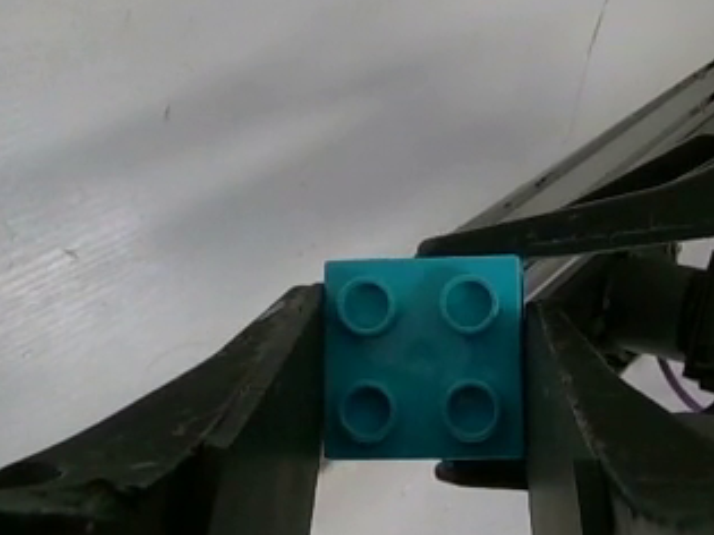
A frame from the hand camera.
The camera's distance to the spot at pixel column 173, row 157 comes out to 32 centimeters.
Weighing the spot at pixel column 601, row 508 against the spot at pixel column 406, row 221 for camera distance, the nearer is the spot at pixel column 601, row 508.
The spot at pixel column 302, row 279 sits 38 centimeters from the camera.
